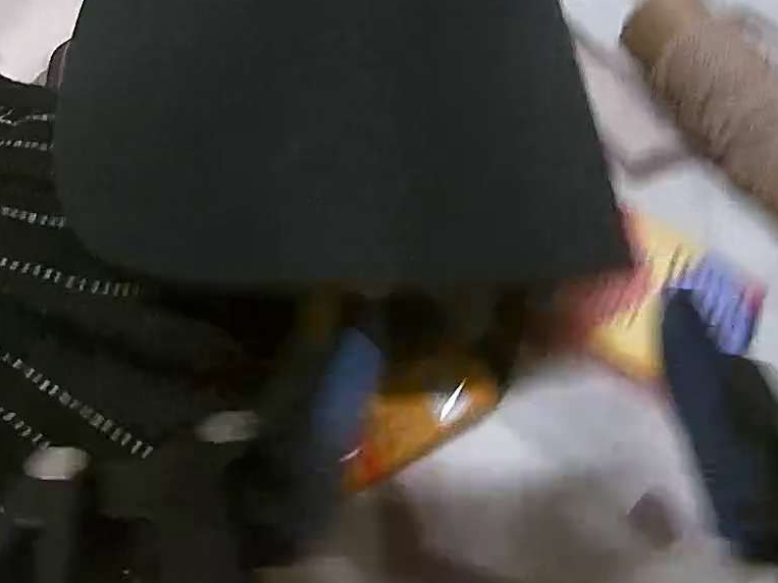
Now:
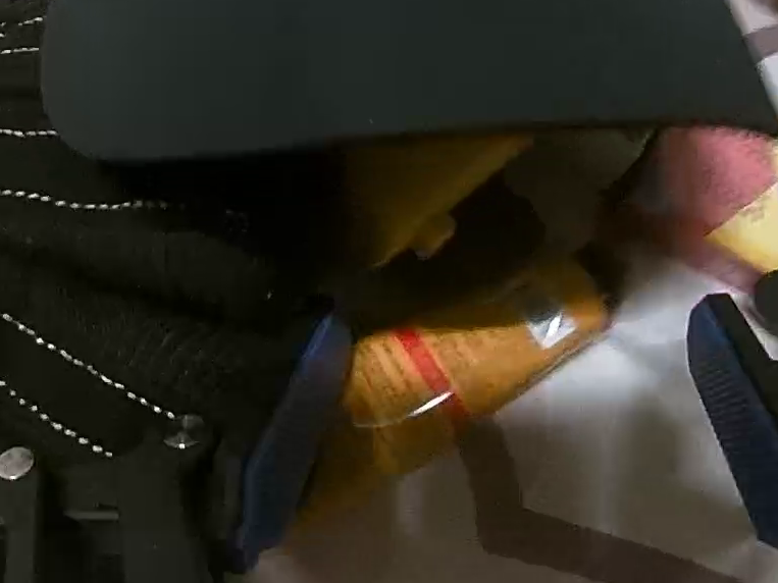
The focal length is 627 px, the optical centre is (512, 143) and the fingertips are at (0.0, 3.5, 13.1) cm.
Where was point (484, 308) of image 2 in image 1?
[395, 382]
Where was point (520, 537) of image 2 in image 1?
[422, 574]
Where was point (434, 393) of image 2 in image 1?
[352, 448]
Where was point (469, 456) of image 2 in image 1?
[378, 504]
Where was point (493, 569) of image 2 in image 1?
out of view
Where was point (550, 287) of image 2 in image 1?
[450, 369]
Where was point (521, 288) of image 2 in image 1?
[426, 368]
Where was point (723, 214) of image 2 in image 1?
[601, 319]
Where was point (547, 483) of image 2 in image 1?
[444, 532]
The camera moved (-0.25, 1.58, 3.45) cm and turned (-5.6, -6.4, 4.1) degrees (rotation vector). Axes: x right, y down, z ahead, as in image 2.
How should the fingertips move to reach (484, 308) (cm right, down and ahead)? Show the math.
In image 1: (395, 382)
Lens distortion: too large to triangulate
Depth by eye: about 14.5 cm
Right of the camera = (x - centre x) * depth / focal length = (484 - 512) * 14.5 / 627 = -0.6 cm
Down from the camera = (y - centre y) * depth / focal length = (308 - 143) * 14.5 / 627 = 3.8 cm
From the fingertips = (right, down, depth) - fingertips = (-0.6, 3.8, 14.5) - (0.0, 3.5, 13.1) = (-0.6, 0.3, 1.4) cm
Between the fingers? maybe
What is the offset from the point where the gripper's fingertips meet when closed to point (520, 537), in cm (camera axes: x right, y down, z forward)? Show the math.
In image 1: (422, 574)
Lens distortion: too large to triangulate
Depth by eye: about 12.7 cm
Right of the camera: about 0.2 cm
Down from the camera: about 9.3 cm
From the fingertips = (right, down, depth) - fingertips = (0.2, 9.3, 12.7) - (0.0, 3.5, 13.1) = (0.2, 5.8, -0.4) cm
Between the fingers? no
